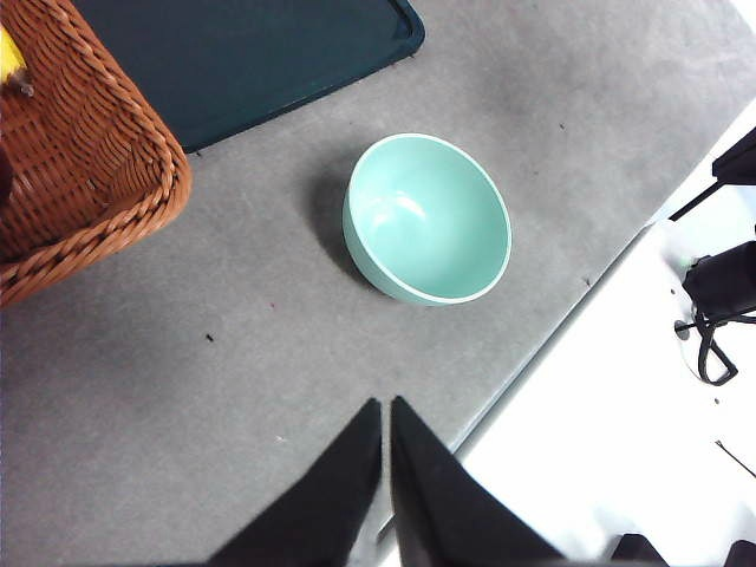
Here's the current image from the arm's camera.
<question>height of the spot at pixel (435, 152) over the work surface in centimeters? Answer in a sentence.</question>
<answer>Relative to the work surface, the height of the spot at pixel (435, 152) is 4.8 cm.</answer>
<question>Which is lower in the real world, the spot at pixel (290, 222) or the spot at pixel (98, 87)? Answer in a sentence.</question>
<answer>The one that's lower is the spot at pixel (290, 222).</answer>
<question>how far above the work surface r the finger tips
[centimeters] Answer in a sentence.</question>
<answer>The fingertips are 20.9 cm off the work surface.</answer>
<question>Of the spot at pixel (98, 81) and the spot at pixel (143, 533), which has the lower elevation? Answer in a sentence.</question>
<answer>Of the spot at pixel (98, 81) and the spot at pixel (143, 533), the spot at pixel (143, 533) is lower.</answer>
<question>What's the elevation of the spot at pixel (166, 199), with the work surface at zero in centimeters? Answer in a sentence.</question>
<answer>Relative to the work surface, the height of the spot at pixel (166, 199) is 6.2 cm.</answer>
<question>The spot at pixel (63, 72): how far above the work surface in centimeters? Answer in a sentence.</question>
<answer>Measured up from the work surface, the spot at pixel (63, 72) is at 4.6 cm.</answer>
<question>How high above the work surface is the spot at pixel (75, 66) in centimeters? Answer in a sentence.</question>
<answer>Measured up from the work surface, the spot at pixel (75, 66) is at 5.3 cm.</answer>
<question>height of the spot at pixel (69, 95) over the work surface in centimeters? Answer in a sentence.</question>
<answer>The spot at pixel (69, 95) is 3.9 cm above the work surface.</answer>
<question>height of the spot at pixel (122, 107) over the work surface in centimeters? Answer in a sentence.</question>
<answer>Measured up from the work surface, the spot at pixel (122, 107) is at 6.0 cm.</answer>
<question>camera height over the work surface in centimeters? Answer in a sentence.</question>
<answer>The camera is 32.2 cm above the work surface.</answer>
